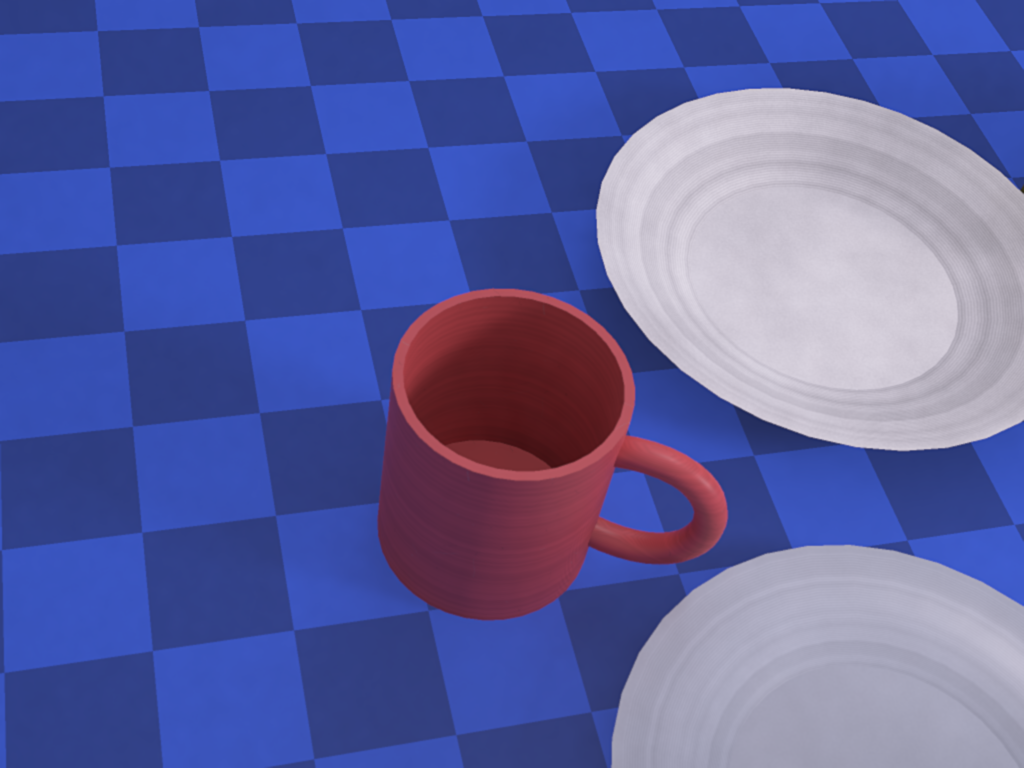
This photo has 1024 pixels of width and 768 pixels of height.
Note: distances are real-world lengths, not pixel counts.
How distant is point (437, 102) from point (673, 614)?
0.853 feet

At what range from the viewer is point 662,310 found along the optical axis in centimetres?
50.3

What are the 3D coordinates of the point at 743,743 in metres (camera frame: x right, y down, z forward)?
(0.069, 0.108, 0.411)

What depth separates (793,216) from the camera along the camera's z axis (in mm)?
559

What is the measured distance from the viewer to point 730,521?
18.35 inches

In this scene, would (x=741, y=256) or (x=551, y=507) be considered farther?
(x=741, y=256)

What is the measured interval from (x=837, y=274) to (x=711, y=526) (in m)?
0.18

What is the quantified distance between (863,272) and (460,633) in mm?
230

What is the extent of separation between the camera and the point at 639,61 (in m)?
0.62

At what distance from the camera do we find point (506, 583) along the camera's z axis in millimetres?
413

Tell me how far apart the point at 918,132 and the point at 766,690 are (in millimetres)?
268

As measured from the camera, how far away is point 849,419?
48.2 cm

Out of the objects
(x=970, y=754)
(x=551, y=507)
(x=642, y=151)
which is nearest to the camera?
(x=551, y=507)

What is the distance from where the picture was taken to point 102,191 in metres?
0.52

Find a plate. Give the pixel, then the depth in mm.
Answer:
(824, 266), 544 mm

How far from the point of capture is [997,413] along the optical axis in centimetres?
48.6

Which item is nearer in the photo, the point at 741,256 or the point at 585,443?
the point at 585,443

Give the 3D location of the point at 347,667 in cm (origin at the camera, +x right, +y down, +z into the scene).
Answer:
(-5.0, 8.5, 41.4)
